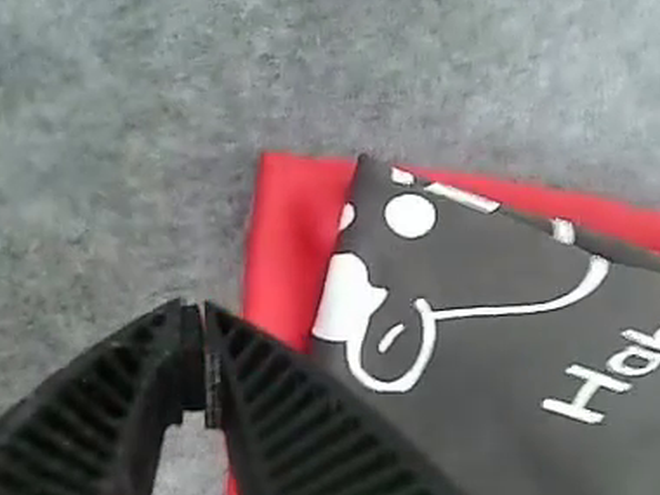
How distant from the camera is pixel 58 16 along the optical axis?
0.173m

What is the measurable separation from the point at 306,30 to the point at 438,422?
0.112 m

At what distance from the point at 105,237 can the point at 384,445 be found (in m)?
0.108

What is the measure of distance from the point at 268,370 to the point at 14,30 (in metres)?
0.107

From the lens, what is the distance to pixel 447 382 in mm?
222

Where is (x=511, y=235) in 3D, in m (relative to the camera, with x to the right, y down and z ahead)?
(0.047, -0.003, 0.211)

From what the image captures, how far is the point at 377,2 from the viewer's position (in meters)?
0.200

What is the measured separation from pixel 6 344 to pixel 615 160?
0.172 metres

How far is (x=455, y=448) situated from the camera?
227 mm

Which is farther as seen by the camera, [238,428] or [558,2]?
[558,2]

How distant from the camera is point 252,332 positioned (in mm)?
124

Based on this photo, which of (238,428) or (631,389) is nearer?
(238,428)

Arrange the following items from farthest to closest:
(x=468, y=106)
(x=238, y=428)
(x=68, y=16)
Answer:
1. (x=468, y=106)
2. (x=68, y=16)
3. (x=238, y=428)

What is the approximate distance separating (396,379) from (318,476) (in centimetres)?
12.2

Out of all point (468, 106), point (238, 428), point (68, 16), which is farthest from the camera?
point (468, 106)

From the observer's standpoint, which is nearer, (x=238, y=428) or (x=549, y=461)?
(x=238, y=428)

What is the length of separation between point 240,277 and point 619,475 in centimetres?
12.8

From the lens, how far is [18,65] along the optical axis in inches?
6.76

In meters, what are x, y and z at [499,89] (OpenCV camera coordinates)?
(0.046, -0.043, 0.218)

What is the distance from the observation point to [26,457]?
0.092 m

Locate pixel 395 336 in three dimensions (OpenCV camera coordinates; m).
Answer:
(0.017, 0.023, 0.213)

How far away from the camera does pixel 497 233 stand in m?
0.210

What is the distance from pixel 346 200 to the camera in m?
0.205
